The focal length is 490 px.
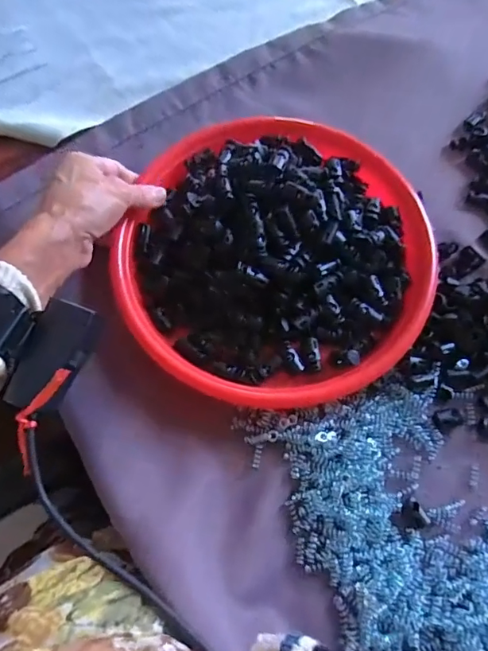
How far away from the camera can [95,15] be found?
1.714ft

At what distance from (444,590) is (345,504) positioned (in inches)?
3.24

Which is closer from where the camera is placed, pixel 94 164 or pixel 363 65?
pixel 94 164

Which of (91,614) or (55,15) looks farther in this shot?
(55,15)

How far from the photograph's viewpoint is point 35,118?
0.474 metres

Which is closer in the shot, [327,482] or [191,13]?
[327,482]

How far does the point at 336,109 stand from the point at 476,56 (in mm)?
149

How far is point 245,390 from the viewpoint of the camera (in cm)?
36.3

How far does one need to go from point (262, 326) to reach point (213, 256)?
0.068 metres

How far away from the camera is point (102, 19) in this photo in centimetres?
52.2

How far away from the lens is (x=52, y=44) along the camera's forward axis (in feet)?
1.656

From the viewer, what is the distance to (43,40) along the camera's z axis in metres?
0.506

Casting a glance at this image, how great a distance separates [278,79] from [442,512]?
417 mm

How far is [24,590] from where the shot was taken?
0.312 m

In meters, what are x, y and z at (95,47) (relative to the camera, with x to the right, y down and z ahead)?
(-0.155, -0.290, 0.507)

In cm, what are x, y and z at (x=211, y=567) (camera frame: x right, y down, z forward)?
(-2.1, 16.1, 32.4)

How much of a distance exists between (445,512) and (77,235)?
1.053 feet

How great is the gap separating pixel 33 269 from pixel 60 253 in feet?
0.073

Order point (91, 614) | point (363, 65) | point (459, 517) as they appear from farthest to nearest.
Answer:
point (363, 65) > point (459, 517) > point (91, 614)

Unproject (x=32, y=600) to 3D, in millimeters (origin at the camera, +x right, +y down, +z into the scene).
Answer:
(-134, 174, 307)

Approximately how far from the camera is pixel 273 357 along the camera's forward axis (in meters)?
0.380

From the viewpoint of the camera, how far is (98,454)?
13.83 inches

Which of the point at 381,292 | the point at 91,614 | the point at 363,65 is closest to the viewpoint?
the point at 91,614
